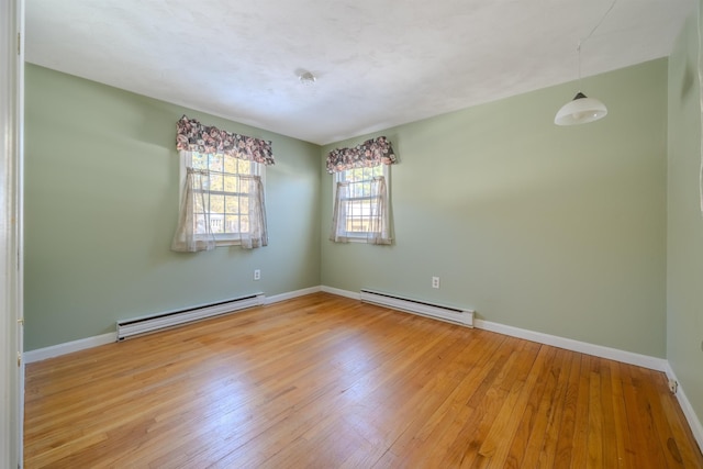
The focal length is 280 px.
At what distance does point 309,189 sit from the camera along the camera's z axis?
4363mm

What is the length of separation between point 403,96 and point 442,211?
51.4 inches

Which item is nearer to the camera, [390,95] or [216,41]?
[216,41]

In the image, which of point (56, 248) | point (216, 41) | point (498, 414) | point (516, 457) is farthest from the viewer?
point (56, 248)

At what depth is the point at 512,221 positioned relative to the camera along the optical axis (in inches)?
109

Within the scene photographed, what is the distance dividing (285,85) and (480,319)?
3.01m

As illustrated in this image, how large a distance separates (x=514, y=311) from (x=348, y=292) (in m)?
2.20

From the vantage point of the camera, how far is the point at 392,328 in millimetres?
2973

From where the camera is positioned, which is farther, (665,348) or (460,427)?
(665,348)

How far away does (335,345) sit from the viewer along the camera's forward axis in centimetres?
257

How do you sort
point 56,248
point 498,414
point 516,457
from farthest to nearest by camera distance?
point 56,248
point 498,414
point 516,457

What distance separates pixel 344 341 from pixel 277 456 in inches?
52.9

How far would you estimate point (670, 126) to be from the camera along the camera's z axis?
203cm

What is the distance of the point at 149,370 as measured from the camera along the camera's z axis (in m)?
2.11

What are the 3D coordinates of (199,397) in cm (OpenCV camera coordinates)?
(-97, 104, 180)

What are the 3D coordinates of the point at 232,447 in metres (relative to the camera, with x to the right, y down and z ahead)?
(-0.59, 1.06, 1.41)

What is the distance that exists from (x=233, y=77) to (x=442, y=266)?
2.82 metres

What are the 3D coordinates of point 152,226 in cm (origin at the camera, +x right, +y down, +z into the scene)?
(-202, -8, 285)

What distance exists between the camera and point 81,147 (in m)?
2.45

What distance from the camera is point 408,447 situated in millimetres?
1410

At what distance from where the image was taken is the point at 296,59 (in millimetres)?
2166

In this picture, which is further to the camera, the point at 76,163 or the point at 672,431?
the point at 76,163

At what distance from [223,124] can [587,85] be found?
364 centimetres
